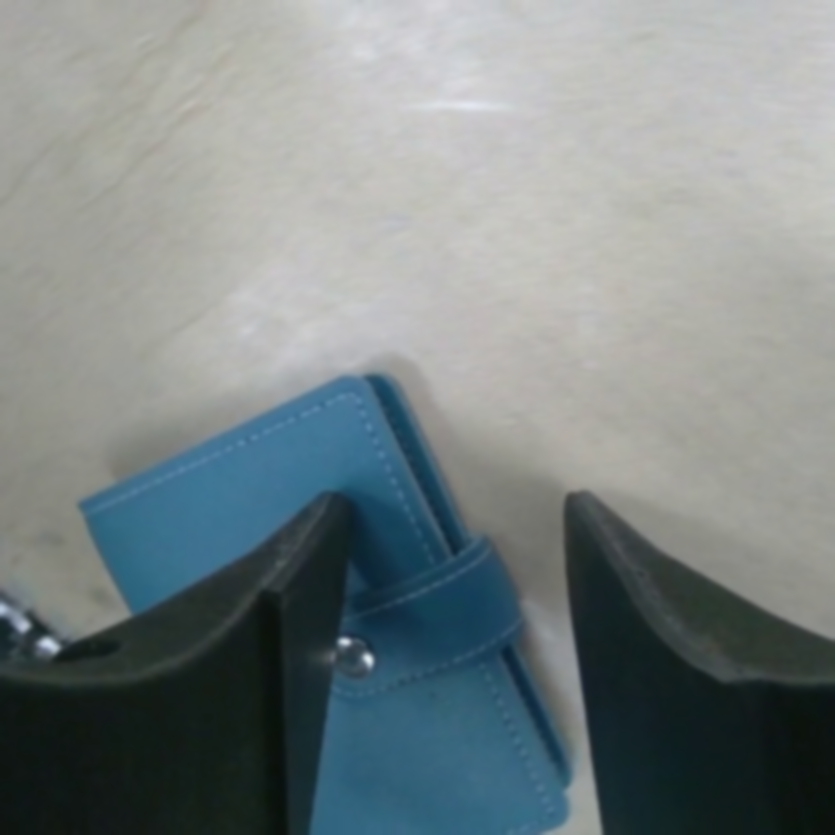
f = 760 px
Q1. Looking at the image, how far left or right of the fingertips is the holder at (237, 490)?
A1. Left: 4.5cm

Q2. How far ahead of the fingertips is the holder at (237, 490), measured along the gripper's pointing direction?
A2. About 0.6cm

